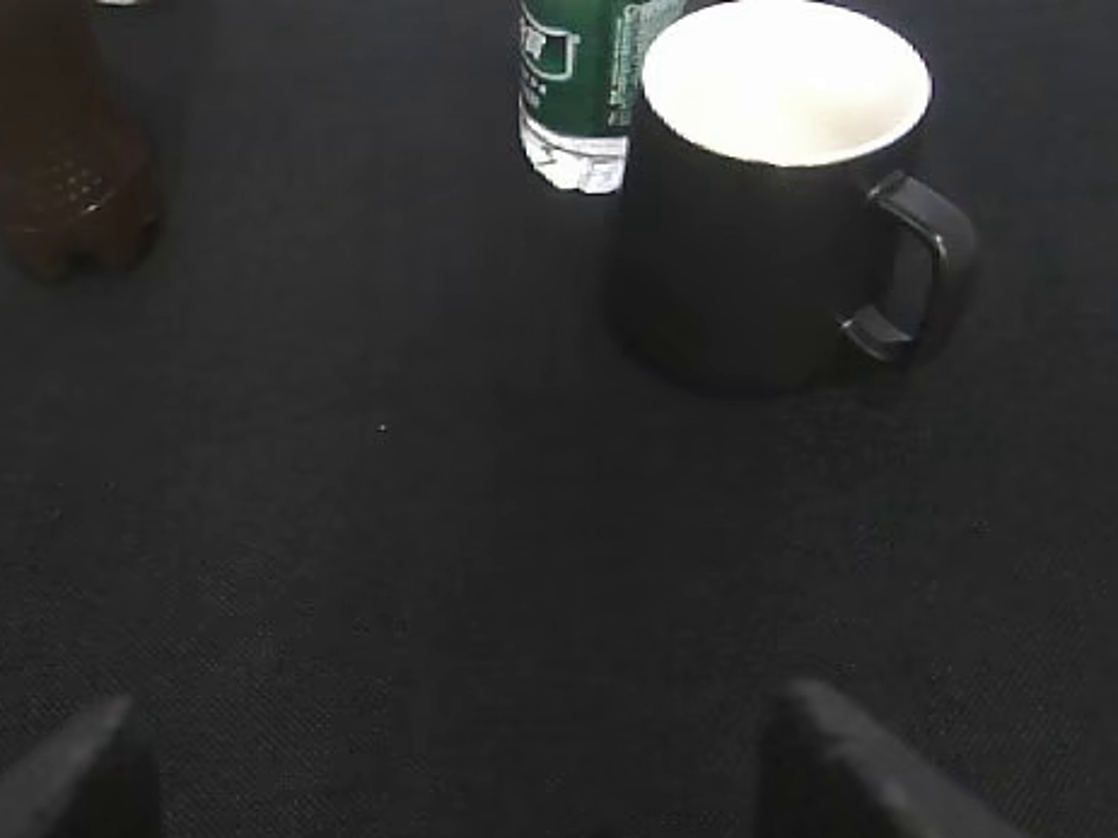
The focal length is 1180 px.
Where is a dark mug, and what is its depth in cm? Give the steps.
Pixel: (771, 199)
Edge pixels: (627, 172), (974, 234)
Span in the image = sqrt((974 - 627)^2 + (234 - 172)^2) = 352 px
Real span: about 9.1 cm
Depth = focal length * real span / span in the image = 1180 * 9.1 / 352 = 30.5 cm
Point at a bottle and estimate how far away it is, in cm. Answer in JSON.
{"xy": [59, 158], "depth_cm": 36.5}
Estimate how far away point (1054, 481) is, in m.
0.325
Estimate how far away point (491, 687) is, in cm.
30.0
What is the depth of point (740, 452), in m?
0.339
